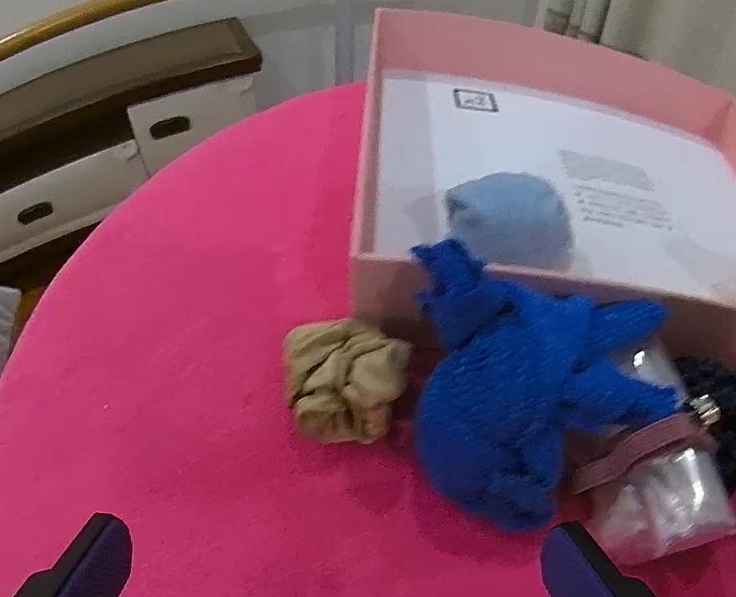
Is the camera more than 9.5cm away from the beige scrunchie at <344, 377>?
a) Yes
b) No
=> a
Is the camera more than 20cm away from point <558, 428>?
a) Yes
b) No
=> b
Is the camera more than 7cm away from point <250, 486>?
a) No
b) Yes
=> b
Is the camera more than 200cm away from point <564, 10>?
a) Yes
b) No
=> b
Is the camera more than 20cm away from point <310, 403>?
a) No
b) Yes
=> a
